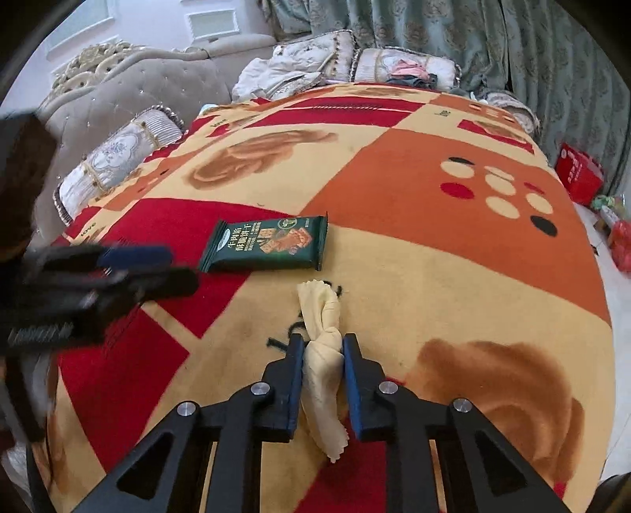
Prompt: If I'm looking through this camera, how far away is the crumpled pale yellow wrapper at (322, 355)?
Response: The range from the camera to the crumpled pale yellow wrapper at (322, 355) is 108 mm.

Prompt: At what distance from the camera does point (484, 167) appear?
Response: Point (484, 167) has a depth from the camera of 223 mm.

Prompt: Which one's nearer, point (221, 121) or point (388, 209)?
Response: Of point (221, 121) and point (388, 209), the lower depth value goes to point (388, 209).

